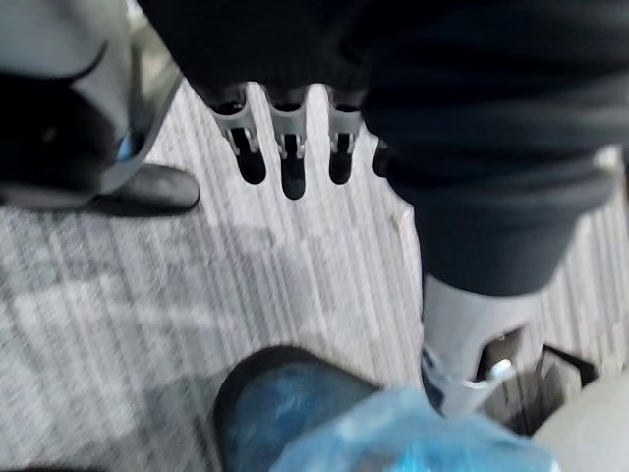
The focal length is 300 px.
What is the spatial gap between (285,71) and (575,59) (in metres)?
0.057

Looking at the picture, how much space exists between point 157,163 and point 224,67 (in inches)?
13.69

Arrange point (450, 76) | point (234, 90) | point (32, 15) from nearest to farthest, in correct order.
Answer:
point (450, 76)
point (32, 15)
point (234, 90)

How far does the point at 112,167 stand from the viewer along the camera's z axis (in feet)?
0.467

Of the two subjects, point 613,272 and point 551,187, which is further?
point 613,272

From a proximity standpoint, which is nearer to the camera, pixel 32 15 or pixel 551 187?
pixel 551 187

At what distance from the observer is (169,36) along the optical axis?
0.063 m

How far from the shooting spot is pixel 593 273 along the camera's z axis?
2.696ft

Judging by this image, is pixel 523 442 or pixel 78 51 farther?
pixel 523 442

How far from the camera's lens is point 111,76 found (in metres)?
0.116

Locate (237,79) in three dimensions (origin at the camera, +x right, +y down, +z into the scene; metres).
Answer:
(-0.023, -0.044, 0.080)

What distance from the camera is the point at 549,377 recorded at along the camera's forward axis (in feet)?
2.325

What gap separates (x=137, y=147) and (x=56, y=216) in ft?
0.815

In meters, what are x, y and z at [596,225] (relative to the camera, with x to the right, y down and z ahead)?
(0.768, -0.050, 0.836)

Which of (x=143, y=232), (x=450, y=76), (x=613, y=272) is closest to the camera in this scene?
(x=450, y=76)

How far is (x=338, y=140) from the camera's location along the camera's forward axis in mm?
152

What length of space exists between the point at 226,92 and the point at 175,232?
0.321 m

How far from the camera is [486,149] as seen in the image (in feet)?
0.151

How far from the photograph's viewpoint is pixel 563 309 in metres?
0.755

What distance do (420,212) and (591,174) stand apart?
0.088 ft

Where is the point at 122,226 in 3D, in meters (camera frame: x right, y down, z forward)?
(-0.238, -0.020, 0.349)

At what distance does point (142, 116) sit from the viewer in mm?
153

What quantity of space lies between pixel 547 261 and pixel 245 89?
0.106m
